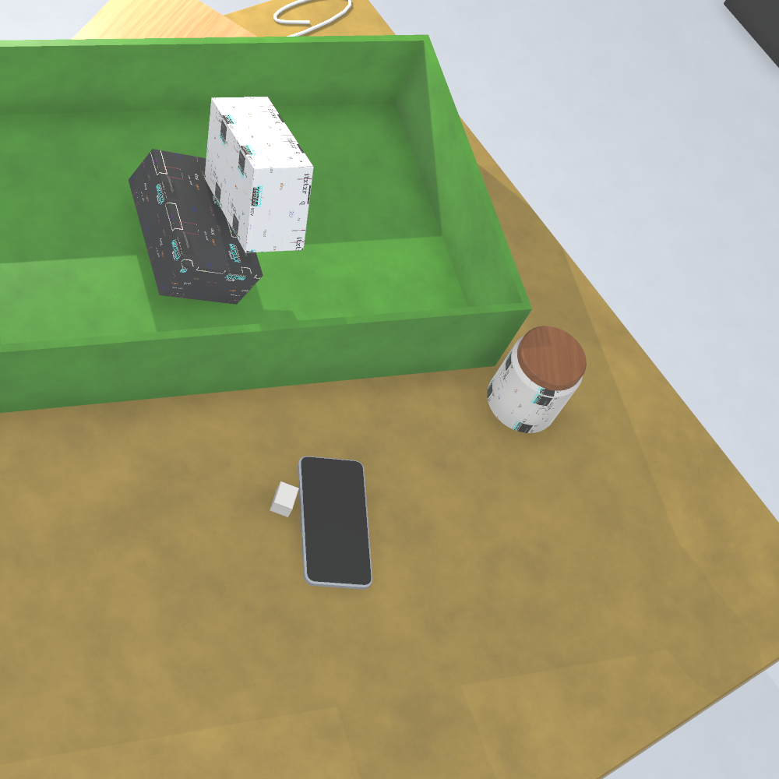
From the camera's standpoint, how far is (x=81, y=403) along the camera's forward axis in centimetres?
193.5

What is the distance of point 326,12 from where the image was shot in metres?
2.355

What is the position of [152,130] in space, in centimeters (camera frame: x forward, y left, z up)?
(216.0, 28.0, 30.5)

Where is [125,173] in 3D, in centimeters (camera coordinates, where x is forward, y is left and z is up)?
(211.4, 30.4, 25.0)

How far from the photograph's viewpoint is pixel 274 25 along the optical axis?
2.315 m

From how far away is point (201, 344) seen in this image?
1.899m

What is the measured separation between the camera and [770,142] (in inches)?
143.70

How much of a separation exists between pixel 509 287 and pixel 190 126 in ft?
1.434

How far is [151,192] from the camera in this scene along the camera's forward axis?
2.030 metres

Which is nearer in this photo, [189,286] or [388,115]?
[189,286]

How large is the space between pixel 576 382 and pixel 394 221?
0.327 m

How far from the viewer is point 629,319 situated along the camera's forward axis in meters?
3.289

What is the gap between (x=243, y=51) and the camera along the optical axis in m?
2.129

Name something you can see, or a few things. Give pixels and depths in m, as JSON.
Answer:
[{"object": "phone", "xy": [334, 523], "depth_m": 1.946}, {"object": "box", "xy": [189, 231], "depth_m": 1.997}]

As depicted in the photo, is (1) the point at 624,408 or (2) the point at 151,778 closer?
(2) the point at 151,778

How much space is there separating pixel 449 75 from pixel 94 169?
1483 millimetres

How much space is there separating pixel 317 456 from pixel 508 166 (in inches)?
59.94

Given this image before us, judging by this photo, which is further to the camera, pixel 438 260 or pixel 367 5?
pixel 367 5
